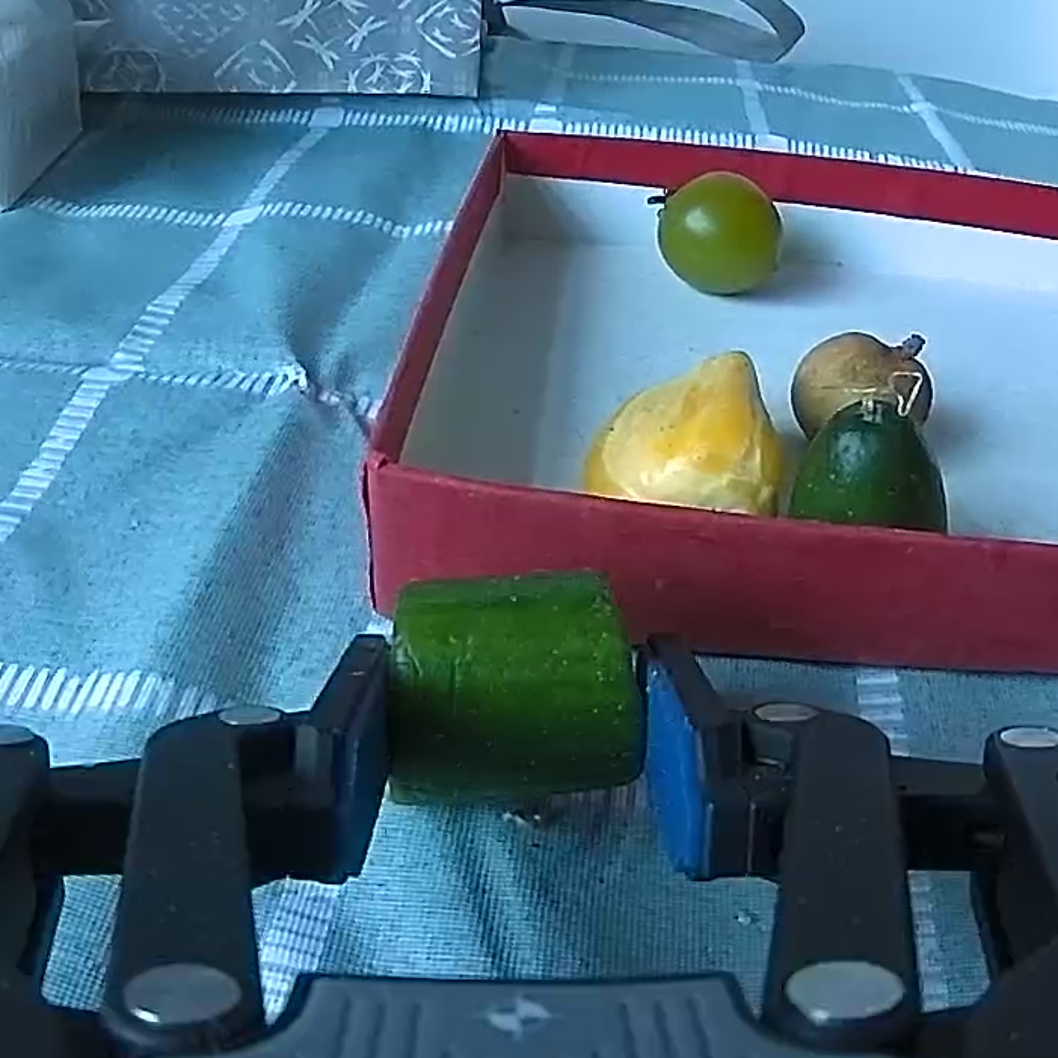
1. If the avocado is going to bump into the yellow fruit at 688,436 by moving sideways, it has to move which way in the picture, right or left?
left
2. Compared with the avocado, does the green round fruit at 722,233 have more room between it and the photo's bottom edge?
yes
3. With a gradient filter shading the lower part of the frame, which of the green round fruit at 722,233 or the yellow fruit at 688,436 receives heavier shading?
the yellow fruit
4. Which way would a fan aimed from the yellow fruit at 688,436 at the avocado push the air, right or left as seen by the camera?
right
